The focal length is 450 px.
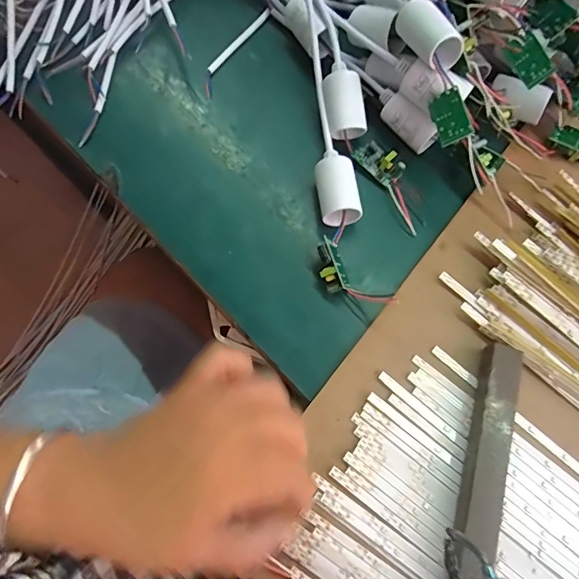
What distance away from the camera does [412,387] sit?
0.946 ft

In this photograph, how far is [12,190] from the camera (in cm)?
111.2

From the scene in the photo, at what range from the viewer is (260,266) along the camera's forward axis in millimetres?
319

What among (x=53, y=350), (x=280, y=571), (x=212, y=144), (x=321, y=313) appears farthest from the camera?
(x=53, y=350)

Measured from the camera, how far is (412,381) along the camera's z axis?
0.290 metres

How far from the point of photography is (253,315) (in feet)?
1.009

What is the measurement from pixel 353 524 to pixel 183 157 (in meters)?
0.280

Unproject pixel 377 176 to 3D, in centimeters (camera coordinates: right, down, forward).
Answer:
(6.7, -8.6, 33.8)

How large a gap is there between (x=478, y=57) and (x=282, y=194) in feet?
0.609

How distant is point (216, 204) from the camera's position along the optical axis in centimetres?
33.2

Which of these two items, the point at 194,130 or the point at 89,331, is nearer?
the point at 194,130

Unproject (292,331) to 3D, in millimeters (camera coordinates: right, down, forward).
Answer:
(2, 28, 306)

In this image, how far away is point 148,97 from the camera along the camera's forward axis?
1.180ft

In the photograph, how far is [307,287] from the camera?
1.037 ft

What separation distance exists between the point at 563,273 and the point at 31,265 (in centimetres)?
132.6

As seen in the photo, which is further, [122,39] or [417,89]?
[122,39]

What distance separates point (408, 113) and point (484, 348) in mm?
178

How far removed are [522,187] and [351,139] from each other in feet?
0.444

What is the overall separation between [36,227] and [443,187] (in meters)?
1.179

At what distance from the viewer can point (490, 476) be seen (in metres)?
0.258

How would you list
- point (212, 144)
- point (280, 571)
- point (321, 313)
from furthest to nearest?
point (212, 144) → point (321, 313) → point (280, 571)

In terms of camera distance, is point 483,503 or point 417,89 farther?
point 417,89

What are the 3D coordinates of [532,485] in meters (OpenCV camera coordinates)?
(0.149, 0.120, 0.274)
